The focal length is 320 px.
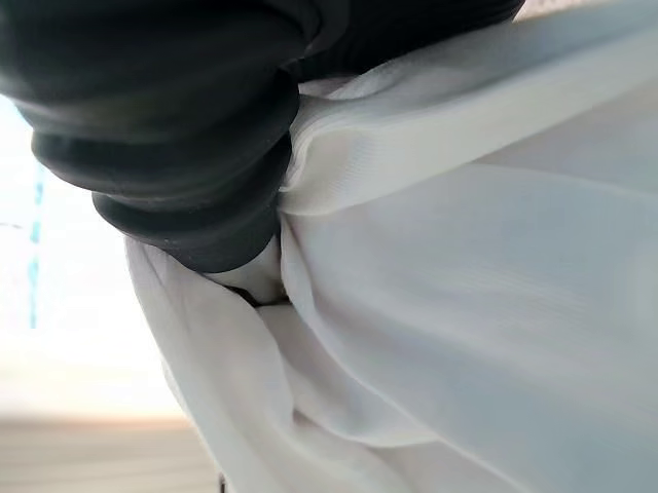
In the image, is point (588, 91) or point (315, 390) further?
point (315, 390)

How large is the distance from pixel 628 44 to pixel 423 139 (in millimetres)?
44

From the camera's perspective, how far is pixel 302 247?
3.52 inches

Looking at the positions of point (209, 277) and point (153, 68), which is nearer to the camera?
point (153, 68)

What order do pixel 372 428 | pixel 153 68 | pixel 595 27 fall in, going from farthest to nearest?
pixel 372 428 > pixel 595 27 > pixel 153 68

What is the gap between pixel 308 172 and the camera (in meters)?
0.07

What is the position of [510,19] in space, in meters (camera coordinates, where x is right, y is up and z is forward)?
(0.040, 0.050, 0.065)

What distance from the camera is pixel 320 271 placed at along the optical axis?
89mm

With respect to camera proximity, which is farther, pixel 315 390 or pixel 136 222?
pixel 315 390

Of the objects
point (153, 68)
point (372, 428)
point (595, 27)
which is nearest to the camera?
point (153, 68)

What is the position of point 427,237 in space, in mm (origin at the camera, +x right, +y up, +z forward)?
(28, 6, 80)

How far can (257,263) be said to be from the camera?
92 millimetres

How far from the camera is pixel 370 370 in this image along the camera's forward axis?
0.293ft

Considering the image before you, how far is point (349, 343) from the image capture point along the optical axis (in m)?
0.09

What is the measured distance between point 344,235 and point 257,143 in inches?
1.51

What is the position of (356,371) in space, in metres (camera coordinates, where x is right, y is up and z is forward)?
(0.012, -0.031, 0.090)

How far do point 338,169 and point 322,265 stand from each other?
0.03m

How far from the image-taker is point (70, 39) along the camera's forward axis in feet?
0.13

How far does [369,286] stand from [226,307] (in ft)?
0.13

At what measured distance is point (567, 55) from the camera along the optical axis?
64 mm

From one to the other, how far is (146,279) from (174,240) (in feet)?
0.07

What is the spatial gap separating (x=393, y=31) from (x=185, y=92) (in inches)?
1.77

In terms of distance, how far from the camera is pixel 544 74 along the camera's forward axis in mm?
66
